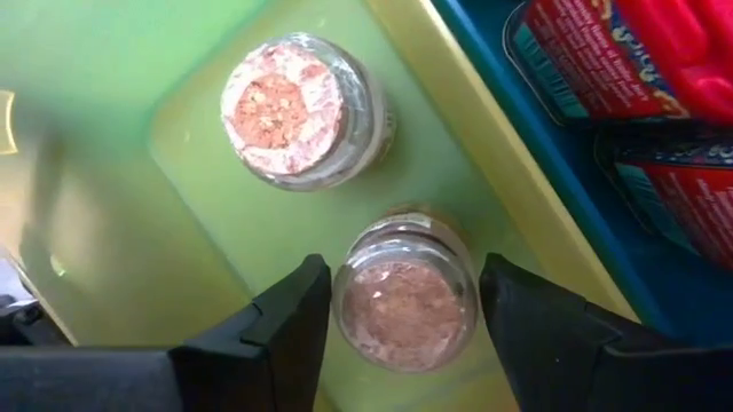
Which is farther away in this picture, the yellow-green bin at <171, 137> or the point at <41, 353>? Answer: The yellow-green bin at <171, 137>.
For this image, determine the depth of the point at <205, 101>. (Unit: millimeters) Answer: 159 mm.
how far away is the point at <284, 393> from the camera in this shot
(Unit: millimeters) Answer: 66 mm.
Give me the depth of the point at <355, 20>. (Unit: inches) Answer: 5.5 in.
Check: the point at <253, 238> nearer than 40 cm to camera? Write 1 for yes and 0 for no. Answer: 1
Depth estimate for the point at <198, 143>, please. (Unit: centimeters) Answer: 16.3 cm.
